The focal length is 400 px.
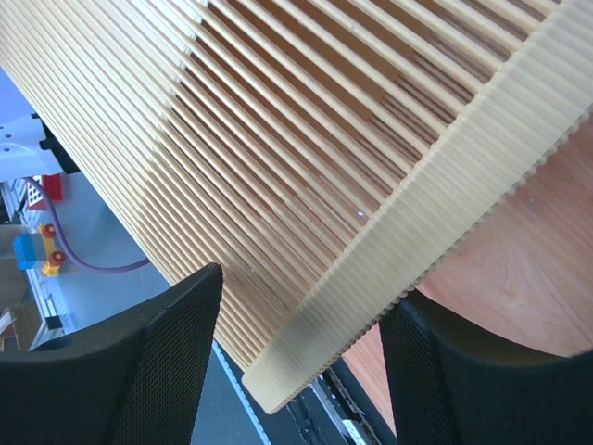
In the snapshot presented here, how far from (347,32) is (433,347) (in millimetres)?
81

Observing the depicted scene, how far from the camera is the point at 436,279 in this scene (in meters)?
0.345

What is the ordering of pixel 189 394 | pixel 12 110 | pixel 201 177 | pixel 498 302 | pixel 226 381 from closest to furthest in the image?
pixel 189 394 < pixel 201 177 < pixel 498 302 < pixel 226 381 < pixel 12 110

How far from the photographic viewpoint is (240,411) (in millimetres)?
500

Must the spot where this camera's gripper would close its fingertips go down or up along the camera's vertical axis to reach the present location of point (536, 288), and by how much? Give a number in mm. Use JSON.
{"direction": "down", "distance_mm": 32}

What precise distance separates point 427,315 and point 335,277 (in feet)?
0.094

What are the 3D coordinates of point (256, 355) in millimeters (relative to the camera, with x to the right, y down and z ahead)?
(-15, 49, 148)

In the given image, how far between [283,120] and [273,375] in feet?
0.285

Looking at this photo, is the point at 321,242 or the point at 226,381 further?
the point at 226,381

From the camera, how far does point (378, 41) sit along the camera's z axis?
96 millimetres

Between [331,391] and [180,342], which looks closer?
[180,342]

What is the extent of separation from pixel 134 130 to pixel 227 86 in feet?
0.178

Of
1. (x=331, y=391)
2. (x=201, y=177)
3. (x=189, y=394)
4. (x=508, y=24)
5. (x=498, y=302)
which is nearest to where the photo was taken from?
(x=508, y=24)

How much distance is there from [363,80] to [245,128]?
0.046 meters

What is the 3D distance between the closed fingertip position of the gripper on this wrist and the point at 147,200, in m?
0.075

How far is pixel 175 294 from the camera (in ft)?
0.359

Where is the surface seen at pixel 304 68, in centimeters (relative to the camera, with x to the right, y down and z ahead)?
(0.2, -4.5, 11.6)

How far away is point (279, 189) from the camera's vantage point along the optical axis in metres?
0.129

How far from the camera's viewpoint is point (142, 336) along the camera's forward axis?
8.3cm

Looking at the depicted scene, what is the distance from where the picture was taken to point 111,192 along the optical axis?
19.0cm

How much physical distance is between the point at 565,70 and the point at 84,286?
84.3cm

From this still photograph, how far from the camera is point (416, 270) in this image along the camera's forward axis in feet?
0.325

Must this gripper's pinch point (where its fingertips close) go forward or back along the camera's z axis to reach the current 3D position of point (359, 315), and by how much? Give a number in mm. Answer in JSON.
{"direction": "back", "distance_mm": 37}

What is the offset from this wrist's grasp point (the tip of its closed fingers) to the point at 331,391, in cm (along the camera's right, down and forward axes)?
(3.6, 15.8, 26.7)

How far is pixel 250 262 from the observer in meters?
0.141

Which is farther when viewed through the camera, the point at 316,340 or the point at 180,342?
the point at 316,340

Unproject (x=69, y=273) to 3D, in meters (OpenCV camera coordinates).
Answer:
(-0.454, 0.101, 0.813)
